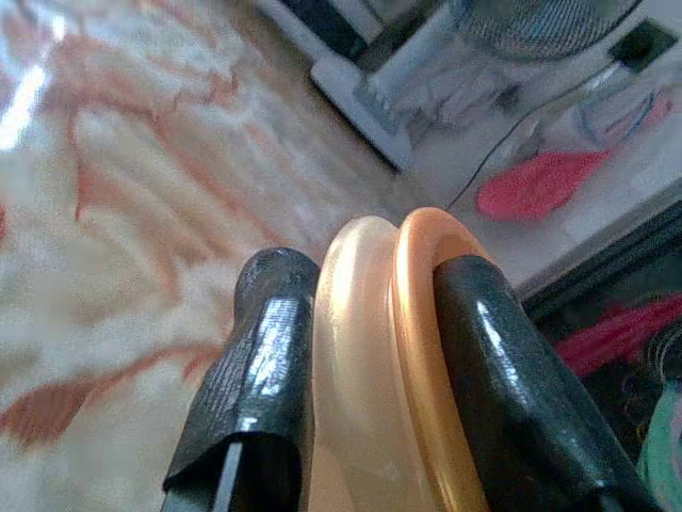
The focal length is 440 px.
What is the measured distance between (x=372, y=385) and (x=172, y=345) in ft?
0.39

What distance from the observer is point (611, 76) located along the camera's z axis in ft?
2.48

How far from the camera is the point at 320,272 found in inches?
3.89

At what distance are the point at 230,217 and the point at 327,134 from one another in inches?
12.43

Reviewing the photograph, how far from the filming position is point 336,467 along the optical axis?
69 millimetres

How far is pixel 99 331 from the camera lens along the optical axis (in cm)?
14.6

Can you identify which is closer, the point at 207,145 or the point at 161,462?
the point at 161,462

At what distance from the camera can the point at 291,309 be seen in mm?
75

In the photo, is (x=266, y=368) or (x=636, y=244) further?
(x=636, y=244)

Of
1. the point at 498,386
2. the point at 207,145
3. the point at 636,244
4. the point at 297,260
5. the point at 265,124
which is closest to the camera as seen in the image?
the point at 498,386

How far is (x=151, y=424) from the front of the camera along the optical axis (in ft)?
0.46

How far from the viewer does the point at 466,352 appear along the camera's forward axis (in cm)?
7.0

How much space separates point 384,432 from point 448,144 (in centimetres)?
96.7

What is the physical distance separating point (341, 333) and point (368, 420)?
0.050ft

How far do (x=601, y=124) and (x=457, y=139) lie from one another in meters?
0.28

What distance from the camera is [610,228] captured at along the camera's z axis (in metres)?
0.82

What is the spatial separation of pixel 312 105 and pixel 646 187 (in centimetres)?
62.5

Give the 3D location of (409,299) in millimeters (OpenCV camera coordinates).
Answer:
(12, 8, 80)

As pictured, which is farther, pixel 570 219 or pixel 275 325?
pixel 570 219

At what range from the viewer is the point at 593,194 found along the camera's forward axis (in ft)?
2.69

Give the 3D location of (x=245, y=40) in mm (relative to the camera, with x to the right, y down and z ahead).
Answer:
(-122, -262, 526)

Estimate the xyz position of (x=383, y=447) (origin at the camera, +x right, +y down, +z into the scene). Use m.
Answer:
(0.006, 0.030, 0.067)

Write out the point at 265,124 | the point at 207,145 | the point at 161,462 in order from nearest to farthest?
1. the point at 161,462
2. the point at 207,145
3. the point at 265,124
